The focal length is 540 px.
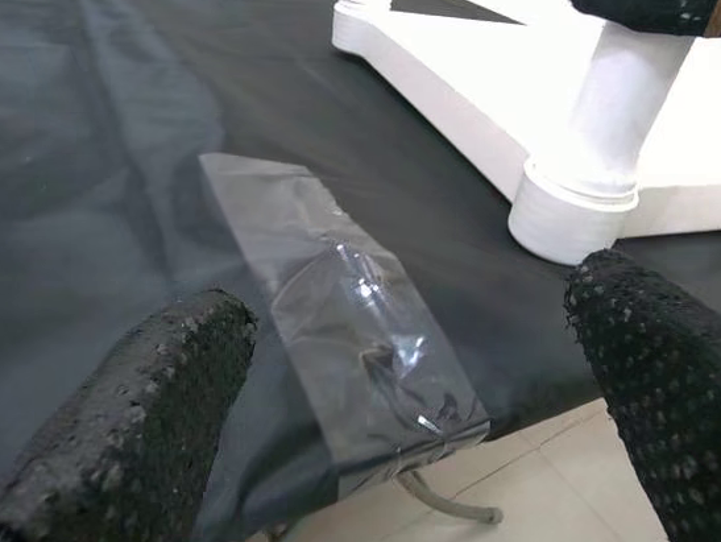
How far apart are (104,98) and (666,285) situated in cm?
36.5

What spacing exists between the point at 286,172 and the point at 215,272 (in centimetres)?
10.8

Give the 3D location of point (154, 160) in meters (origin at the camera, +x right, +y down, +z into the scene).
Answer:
(-0.115, -0.062, 0.303)

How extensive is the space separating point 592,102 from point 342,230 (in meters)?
0.136

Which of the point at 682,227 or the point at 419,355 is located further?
the point at 682,227

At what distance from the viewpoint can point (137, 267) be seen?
0.230 metres

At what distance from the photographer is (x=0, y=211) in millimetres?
241

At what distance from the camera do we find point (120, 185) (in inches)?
10.85

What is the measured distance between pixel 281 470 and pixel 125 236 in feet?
0.439

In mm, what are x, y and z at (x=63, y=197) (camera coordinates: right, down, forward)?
(-142, -35, 259)

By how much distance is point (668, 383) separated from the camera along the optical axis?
0.238 ft

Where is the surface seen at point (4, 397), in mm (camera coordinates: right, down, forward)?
(-111, 40, 172)

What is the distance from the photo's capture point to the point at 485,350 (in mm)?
235

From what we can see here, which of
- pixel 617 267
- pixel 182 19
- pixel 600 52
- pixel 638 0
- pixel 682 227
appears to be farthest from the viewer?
pixel 182 19

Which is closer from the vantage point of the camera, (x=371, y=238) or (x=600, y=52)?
(x=600, y=52)

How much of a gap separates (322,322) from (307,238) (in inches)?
2.39

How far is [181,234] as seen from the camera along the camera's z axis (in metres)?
0.253

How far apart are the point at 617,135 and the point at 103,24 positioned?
0.440 meters

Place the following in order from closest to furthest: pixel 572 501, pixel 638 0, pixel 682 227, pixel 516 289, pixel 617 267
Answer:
1. pixel 617 267
2. pixel 638 0
3. pixel 516 289
4. pixel 682 227
5. pixel 572 501

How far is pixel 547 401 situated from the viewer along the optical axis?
225 millimetres

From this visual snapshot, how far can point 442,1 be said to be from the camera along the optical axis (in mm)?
882

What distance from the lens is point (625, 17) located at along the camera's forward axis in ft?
0.686

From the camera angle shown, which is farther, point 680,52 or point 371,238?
point 371,238
